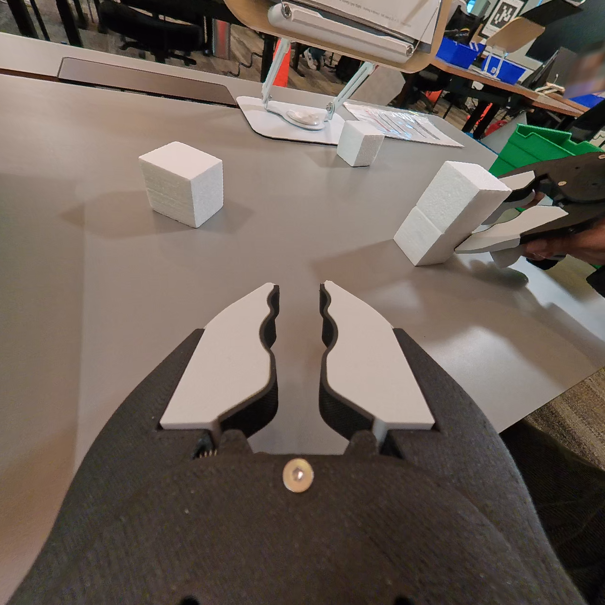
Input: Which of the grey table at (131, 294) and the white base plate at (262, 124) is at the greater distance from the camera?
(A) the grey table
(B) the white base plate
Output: B
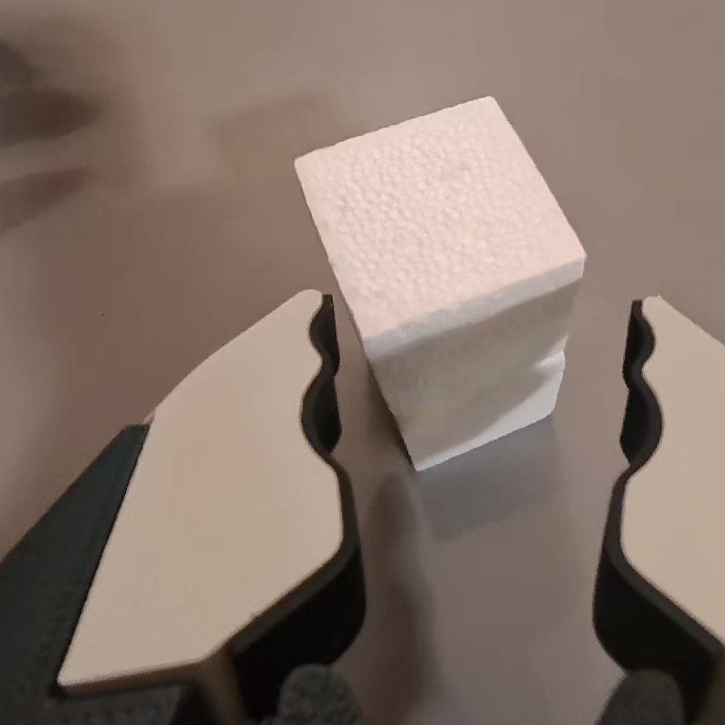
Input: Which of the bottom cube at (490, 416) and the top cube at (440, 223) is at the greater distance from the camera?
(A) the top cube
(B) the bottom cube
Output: B
